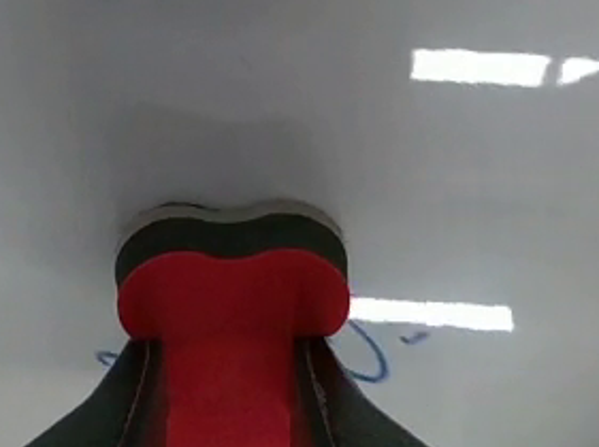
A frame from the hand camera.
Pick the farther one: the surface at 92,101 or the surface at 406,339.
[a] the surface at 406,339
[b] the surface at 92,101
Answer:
[a]
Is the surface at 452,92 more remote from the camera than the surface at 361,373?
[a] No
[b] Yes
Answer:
[a]
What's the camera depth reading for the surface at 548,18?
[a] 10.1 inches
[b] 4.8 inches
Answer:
[b]
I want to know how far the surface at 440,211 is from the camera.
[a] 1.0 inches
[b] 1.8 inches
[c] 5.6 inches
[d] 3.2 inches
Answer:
[c]
